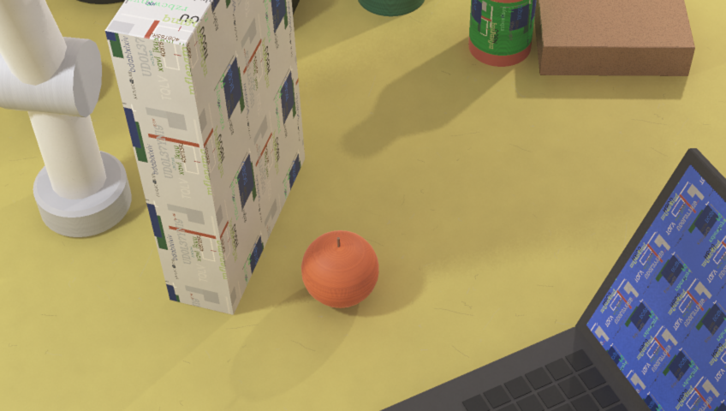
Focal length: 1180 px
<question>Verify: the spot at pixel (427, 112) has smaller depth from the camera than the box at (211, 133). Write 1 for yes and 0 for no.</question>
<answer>0</answer>
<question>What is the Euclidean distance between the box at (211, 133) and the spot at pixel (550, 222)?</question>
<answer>That's roughly 354 millimeters.</answer>
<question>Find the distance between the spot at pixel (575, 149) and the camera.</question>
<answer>About 1120 millimeters from the camera.</answer>
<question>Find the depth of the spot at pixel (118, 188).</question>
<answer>About 1053 millimeters.</answer>
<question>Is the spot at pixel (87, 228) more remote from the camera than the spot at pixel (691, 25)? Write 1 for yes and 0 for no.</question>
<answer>0</answer>
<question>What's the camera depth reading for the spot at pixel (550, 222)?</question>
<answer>Looks like 1060 millimeters.</answer>
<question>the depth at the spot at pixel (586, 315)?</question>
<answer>It's about 959 millimeters away.</answer>
